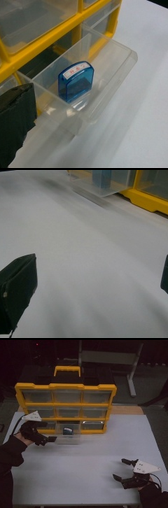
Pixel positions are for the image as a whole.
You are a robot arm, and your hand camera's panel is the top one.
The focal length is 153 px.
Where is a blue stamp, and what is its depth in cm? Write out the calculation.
Position in the image: (75, 81)
Edge pixels: (58, 92), (93, 68)
Size in pixels = sqrt((93 - 58)**2 + (92 - 68)**2) = 42 px
Physical size ~ 5.8 cm
Depth = focal length * physical size / size in pixels = 153 * 5.8 / 42 = 21.1 cm
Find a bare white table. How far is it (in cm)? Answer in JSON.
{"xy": [158, 115], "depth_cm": 27.0}
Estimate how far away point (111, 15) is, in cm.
32.2
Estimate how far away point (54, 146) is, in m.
0.218
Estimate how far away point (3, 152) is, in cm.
6.1
